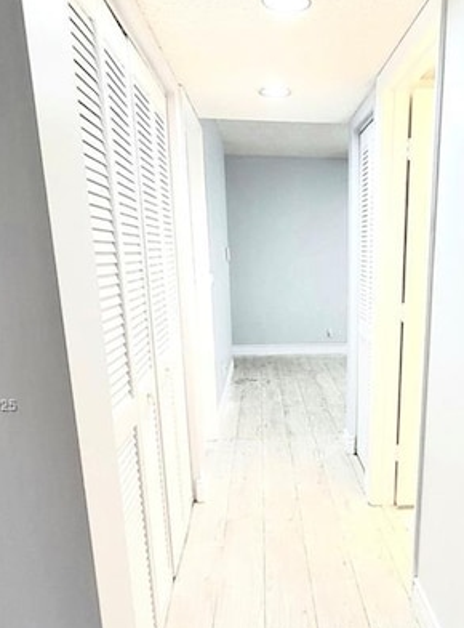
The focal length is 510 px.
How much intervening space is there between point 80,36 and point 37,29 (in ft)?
1.34

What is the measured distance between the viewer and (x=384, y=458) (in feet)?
8.61

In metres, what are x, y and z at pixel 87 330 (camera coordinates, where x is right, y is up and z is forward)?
(-0.31, -0.06, 1.21)

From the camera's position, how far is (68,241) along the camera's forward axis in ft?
3.74

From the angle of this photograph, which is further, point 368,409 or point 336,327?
point 336,327

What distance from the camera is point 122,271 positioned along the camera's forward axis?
165 centimetres

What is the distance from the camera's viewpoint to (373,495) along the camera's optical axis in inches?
104

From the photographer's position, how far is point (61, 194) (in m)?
1.13

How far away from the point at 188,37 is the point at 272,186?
454 centimetres

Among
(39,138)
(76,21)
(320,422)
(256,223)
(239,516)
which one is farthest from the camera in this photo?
(256,223)

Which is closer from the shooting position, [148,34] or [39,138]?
[39,138]

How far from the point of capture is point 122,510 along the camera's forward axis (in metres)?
1.37

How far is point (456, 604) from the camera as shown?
4.48 feet

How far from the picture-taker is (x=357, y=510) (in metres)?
2.57

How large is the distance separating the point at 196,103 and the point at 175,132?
0.69 m

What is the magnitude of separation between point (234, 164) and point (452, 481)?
5.81 meters

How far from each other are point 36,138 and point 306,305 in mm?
6013

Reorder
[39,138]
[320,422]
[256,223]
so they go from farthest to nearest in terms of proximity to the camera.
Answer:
[256,223] > [320,422] > [39,138]

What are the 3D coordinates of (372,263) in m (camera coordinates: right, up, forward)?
(0.79, 0.25, 2.83)

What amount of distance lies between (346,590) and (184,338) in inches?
58.8

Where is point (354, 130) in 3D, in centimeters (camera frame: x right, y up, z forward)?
(82, 113, 346)

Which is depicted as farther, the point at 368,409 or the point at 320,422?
the point at 320,422

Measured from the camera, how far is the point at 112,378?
1505 millimetres
